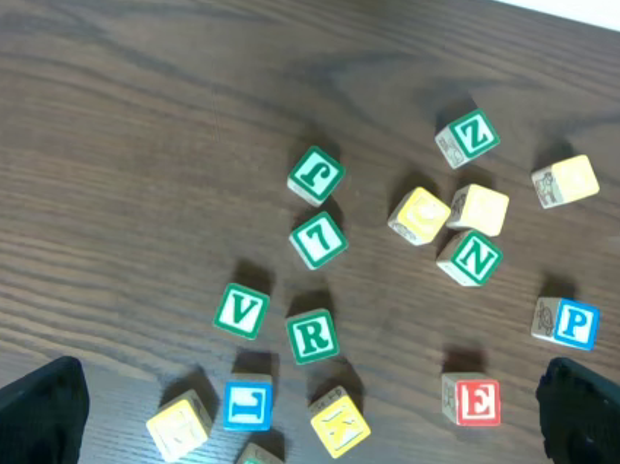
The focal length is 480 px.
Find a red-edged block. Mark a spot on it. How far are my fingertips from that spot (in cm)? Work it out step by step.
Where the fingertips would meet: at (303, 386), depth ≈ 9.5 cm
Red-edged block: at (471, 407), depth ≈ 32.0 cm
Ahead = object depth − fingertip depth = 32.0 − 9.5 = 22.5 cm
Right of the fingertips ≈ 11.2 cm
Down from the fingertips ≈ 9.4 cm
Total distance = √(ahead² + right² + down²) = √(22.5² + 11.2² + 9.4²) = 26.8 cm
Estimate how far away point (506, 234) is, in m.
0.371
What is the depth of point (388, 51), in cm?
38.5
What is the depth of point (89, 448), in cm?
32.7
